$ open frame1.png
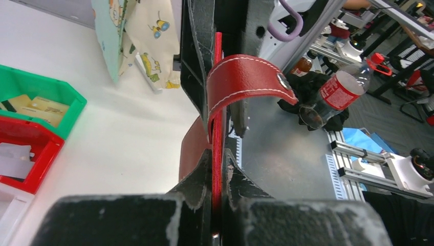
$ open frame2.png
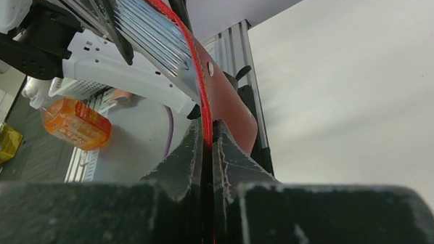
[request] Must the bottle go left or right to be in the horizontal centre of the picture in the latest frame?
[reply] right
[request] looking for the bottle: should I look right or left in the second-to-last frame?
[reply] right
